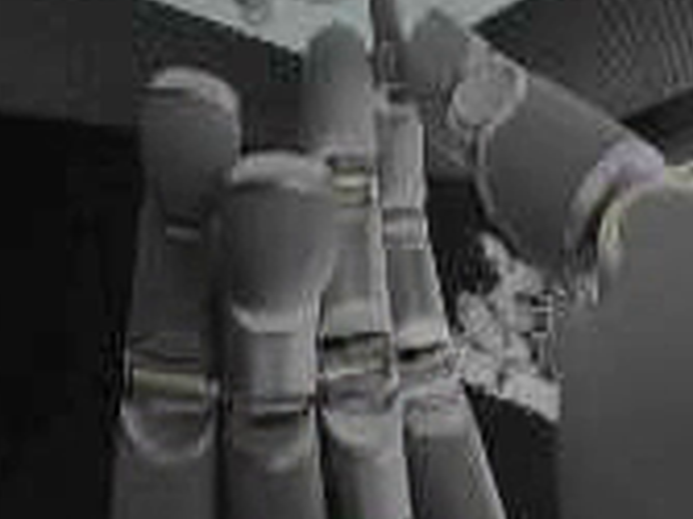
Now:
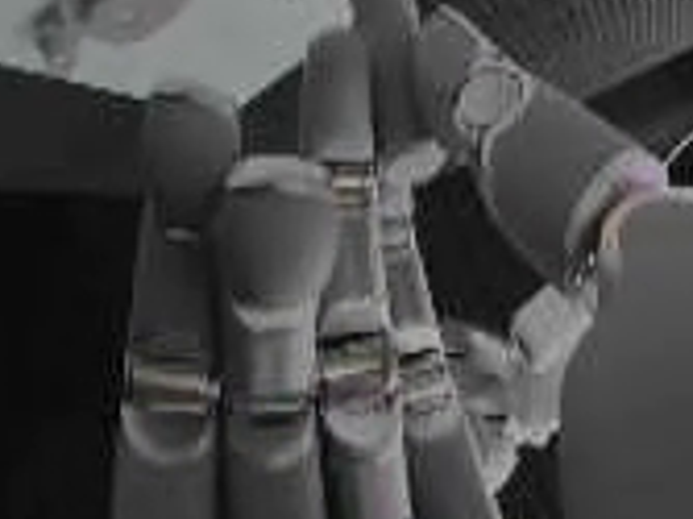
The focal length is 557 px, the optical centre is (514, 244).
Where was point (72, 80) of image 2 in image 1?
[260, 36]
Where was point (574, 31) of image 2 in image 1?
out of view
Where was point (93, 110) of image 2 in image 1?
[256, 65]
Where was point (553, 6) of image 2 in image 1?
[684, 1]
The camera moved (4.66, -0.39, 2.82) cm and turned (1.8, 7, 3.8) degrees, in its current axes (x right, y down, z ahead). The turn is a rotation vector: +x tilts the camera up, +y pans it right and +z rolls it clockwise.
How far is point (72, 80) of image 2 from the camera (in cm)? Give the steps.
Same point in image 1: (260, 36)
Lens distortion: too large to triangulate
Depth ≈ 23.8 cm
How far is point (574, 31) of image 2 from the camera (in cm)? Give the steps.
Same point in image 1: out of view, so can't triangulate
Depth ≈ 51.5 cm
